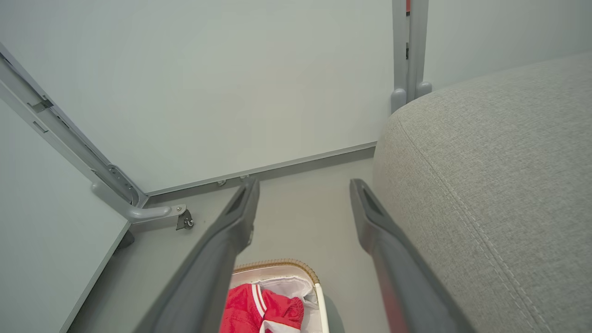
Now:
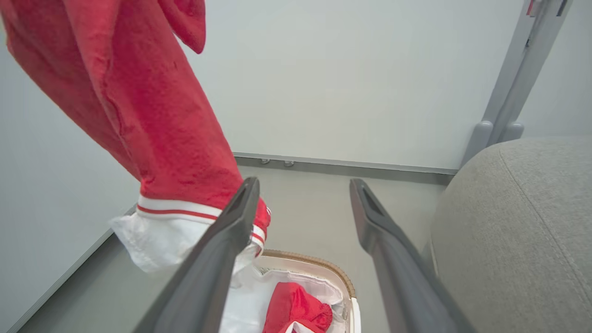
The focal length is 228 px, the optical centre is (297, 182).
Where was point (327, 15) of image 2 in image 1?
[225, 34]
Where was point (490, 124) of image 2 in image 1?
[403, 90]
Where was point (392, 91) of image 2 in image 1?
[309, 86]
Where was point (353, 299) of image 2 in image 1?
[317, 284]
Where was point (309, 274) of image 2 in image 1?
[278, 276]
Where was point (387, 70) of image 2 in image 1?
[298, 69]
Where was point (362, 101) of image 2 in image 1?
[286, 102]
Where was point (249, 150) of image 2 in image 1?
[201, 176]
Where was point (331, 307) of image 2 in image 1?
[302, 298]
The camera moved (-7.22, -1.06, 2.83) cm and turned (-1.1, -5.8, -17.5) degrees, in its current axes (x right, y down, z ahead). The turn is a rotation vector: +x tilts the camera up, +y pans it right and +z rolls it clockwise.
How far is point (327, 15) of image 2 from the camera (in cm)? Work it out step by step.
Same point in image 1: (225, 34)
Lens distortion: small
Corrected for the turn = (225, 34) rotated by (1.1, 5.8, 17.5) degrees = (296, 19)
Parallax in x = 296 - 327 = -31 px
Pixels from centre = 296 - 297 = -1 px
Depth = (focal length · move right - pixels from centre · move ahead) / parallax = (228 · (-7.22) - (-1) · 2.83) / (-31) = (-1646.16 - (-2.83)) / (-31) = -1643.33 / (-31) = 53.0 cm
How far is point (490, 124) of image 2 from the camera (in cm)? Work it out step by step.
Same point in image 1: (403, 90)
Lens distortion: too large to triangulate
Depth by eye ≈ 56.0 cm
